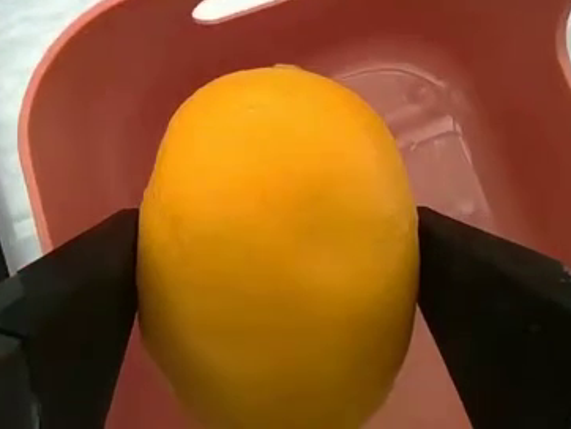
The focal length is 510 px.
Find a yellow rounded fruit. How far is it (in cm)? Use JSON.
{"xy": [279, 246], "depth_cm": 8.3}
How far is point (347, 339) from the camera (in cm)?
8.4
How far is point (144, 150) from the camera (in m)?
0.169
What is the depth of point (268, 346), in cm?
8.4
